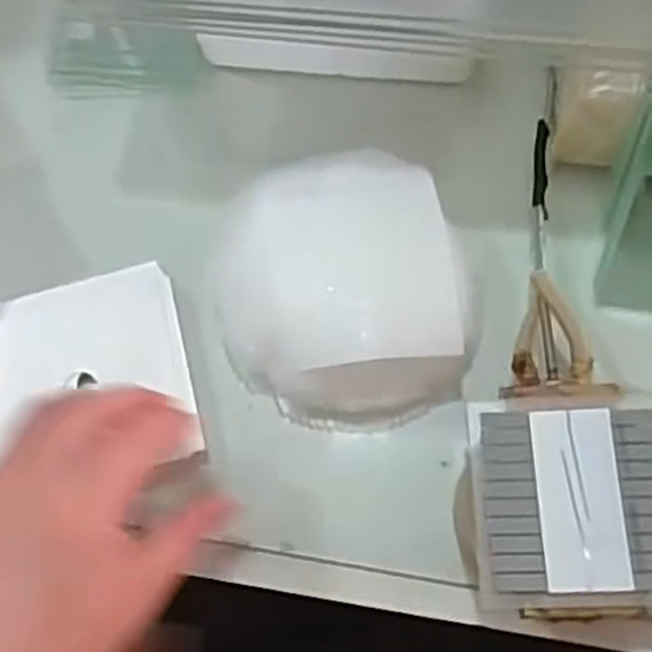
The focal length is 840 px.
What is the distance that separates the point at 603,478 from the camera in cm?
37.5

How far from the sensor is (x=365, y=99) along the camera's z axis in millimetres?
511

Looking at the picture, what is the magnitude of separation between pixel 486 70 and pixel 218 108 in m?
0.17

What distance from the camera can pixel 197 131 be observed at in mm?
518

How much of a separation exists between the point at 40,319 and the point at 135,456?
0.13m

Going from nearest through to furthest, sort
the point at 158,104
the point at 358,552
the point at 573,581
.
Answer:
the point at 573,581 → the point at 358,552 → the point at 158,104

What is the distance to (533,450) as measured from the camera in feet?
1.25

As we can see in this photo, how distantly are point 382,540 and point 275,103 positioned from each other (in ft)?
0.88

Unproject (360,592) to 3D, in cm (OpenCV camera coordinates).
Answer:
(1.6, 12.6, 40.6)

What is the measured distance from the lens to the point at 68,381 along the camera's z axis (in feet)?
1.43

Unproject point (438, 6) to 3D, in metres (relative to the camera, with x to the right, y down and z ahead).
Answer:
(0.059, -0.167, 0.433)

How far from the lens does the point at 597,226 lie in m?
0.47

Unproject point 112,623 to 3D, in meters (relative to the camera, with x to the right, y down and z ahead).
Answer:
(-0.082, 0.115, 0.333)

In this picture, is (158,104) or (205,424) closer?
(205,424)

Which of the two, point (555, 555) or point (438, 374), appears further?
point (438, 374)

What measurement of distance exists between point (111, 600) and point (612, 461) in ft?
0.72

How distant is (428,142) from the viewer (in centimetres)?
49.4

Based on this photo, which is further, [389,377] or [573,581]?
[389,377]

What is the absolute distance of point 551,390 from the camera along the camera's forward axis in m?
0.40

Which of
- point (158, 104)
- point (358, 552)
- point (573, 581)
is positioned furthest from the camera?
point (158, 104)

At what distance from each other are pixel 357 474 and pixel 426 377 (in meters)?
0.06

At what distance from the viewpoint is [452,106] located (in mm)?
496

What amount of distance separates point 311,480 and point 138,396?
10.4 cm
